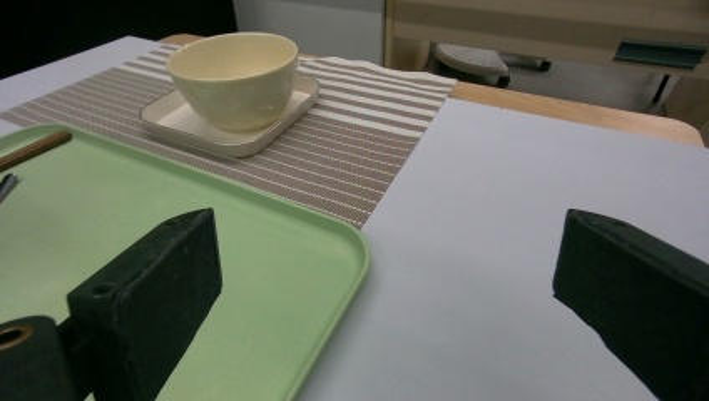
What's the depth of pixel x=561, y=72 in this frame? That's 1.852 meters.
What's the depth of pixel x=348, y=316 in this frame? That's 0.213 meters.
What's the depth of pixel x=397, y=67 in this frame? That's 1.594 meters.
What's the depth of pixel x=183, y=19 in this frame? That's 1.172 meters.
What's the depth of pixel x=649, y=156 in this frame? That's 0.323 meters.
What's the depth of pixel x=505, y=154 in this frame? That's 0.329 meters.
